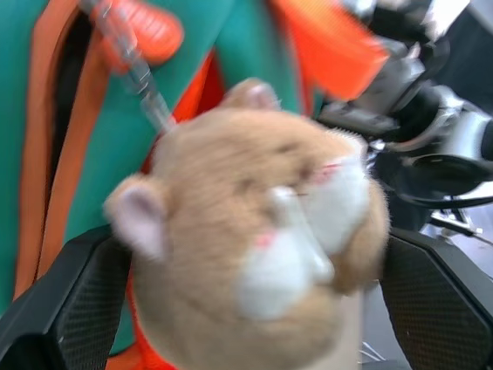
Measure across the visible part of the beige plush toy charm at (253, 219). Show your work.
Actual span ≈ 7.4 cm
Endpoints: (166, 359), (315, 121)
Span in pixels = √((315 - 166)² + (359 - 121)²) = 281 px
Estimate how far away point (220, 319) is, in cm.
7.4
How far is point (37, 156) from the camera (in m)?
0.099
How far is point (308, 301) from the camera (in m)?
0.075
